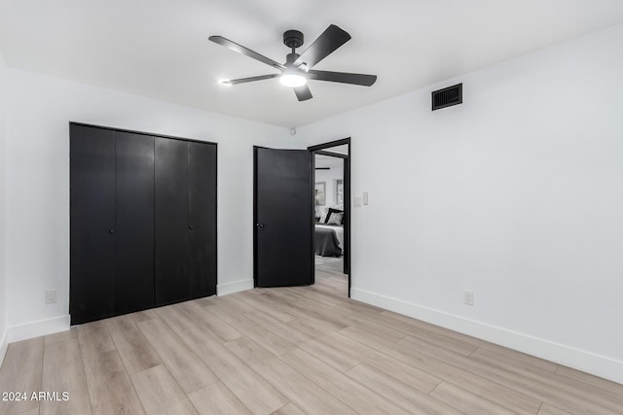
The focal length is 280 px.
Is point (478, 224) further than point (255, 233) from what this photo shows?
No

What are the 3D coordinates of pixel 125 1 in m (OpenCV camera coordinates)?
(-1.14, -1.26, 1.73)

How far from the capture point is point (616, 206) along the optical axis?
6.56 ft

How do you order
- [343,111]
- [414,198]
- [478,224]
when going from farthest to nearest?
[343,111]
[414,198]
[478,224]

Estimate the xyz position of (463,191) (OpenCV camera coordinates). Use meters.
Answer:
(1.48, -0.15, 2.76)

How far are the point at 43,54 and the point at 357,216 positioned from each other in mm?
3436

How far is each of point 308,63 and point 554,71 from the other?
1.96 meters

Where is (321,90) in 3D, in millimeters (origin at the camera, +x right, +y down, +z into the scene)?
(112, -1277, 3111)

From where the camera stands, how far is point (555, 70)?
7.37ft

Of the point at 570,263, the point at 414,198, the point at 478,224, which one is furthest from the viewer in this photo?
the point at 414,198

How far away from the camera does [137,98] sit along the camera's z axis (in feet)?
10.7

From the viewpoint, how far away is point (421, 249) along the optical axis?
3.07 meters

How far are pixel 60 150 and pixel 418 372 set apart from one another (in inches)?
149

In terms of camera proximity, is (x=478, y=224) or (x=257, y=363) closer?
(x=257, y=363)

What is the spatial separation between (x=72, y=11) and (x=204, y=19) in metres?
0.82

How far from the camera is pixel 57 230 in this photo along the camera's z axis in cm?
279

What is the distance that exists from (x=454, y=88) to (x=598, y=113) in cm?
109

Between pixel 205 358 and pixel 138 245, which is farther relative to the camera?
pixel 138 245

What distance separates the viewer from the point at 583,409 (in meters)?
1.73

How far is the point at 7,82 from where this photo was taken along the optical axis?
100 inches

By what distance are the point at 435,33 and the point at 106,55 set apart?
2.64m

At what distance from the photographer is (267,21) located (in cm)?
192

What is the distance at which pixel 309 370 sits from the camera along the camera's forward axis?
212cm
